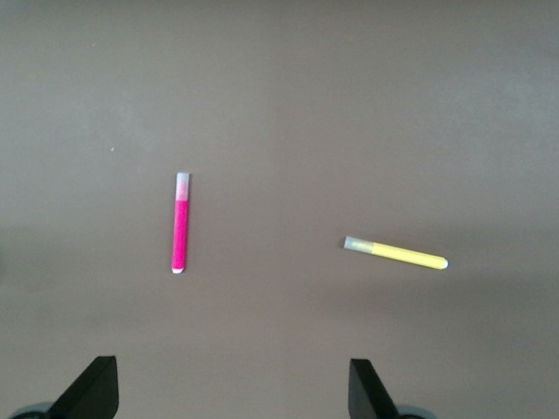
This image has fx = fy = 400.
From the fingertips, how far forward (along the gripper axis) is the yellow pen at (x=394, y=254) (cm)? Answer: Something like 33.8 centimetres.
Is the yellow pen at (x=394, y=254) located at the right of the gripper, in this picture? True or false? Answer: True
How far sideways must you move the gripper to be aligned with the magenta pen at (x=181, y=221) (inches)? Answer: Close to 3.7 inches to the left.
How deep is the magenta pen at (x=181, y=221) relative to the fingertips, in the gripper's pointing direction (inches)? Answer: It's 14.1 inches.
